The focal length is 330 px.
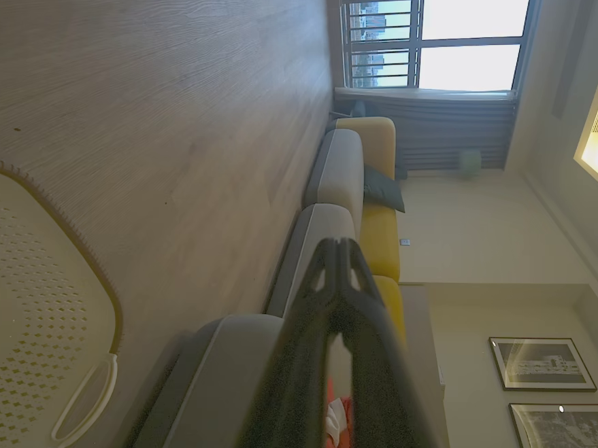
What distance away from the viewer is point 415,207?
3541 millimetres

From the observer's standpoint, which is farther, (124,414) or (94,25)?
(124,414)

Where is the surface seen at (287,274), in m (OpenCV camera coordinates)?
(-0.053, 0.232, 1.581)

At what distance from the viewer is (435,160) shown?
160.02 inches

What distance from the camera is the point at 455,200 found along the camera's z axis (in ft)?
11.920

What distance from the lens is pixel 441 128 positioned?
12.582 feet

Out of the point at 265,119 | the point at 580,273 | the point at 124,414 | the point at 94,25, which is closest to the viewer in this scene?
the point at 94,25

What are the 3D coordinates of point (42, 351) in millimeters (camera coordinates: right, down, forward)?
(-330, 165, 471)

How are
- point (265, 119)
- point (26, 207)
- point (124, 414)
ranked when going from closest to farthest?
point (26, 207)
point (124, 414)
point (265, 119)

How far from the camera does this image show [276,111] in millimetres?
1666

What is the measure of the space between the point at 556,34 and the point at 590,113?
3.577 feet

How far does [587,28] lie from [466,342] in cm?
341.2

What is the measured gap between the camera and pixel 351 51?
3734mm

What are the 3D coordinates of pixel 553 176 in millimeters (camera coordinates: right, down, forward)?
(3019, -562, 3517)

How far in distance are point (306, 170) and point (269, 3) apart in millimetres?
1055

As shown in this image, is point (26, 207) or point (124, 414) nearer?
point (26, 207)

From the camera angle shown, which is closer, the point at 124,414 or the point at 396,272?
the point at 124,414

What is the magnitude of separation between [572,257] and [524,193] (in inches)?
44.24

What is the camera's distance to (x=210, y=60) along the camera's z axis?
39.87 inches

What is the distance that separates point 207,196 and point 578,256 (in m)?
3.510

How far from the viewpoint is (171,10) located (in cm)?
81.8

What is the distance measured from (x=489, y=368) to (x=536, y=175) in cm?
274.0

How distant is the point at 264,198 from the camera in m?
1.499
